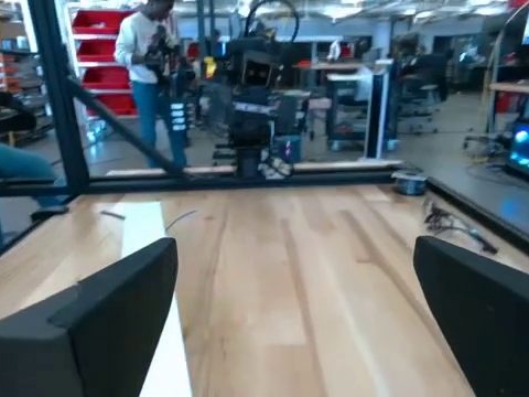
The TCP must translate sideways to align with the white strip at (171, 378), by 7 centimeters to the left.
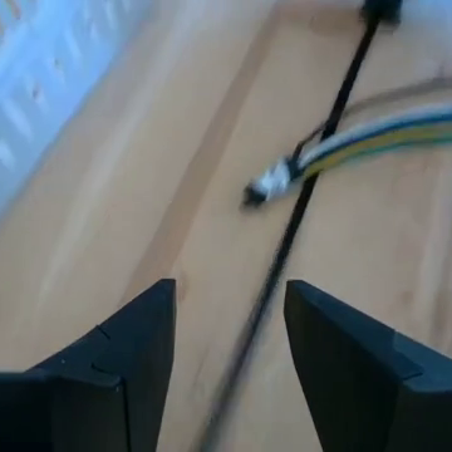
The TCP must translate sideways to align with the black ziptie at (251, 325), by 1 centimeter to the right.
